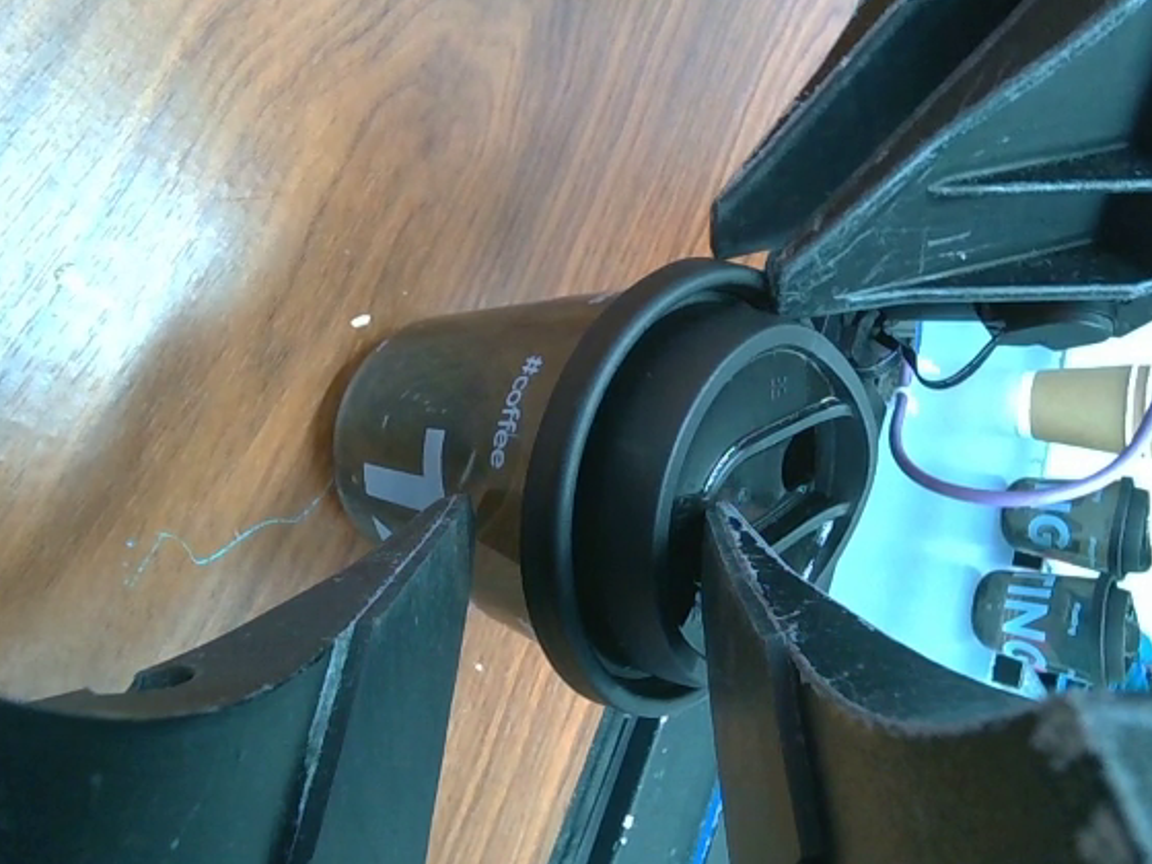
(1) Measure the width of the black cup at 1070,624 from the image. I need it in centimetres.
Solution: 7.0cm.
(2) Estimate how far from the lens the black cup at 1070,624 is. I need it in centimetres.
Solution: 58.7cm.
